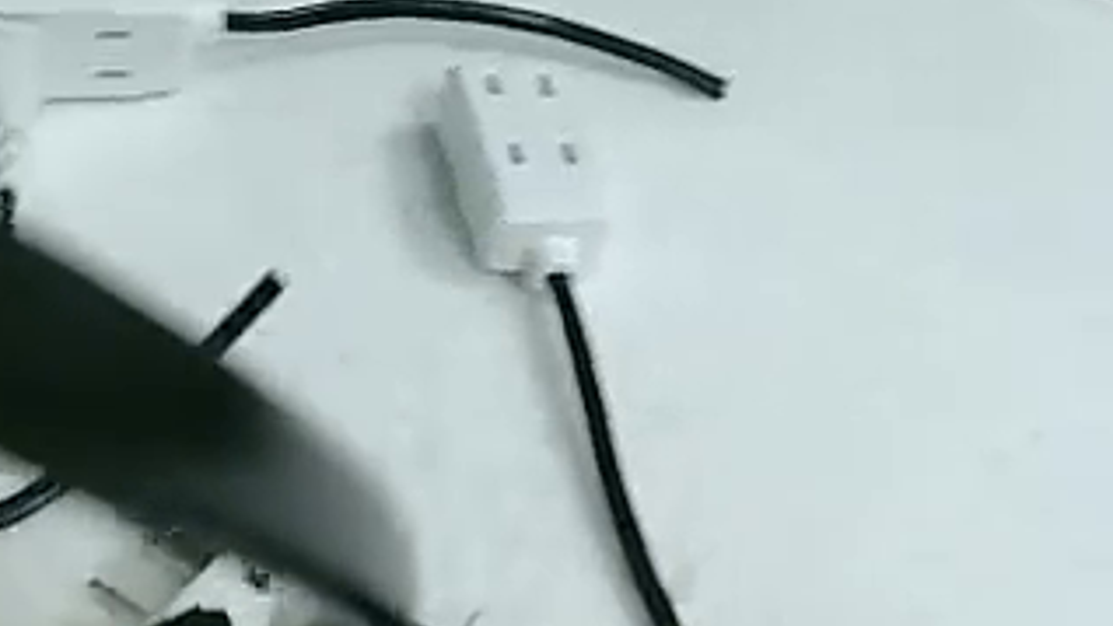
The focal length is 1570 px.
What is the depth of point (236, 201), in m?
0.341
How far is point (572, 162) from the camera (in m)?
0.334
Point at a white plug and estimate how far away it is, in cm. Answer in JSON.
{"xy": [523, 166], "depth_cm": 32.9}
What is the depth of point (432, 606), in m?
0.282
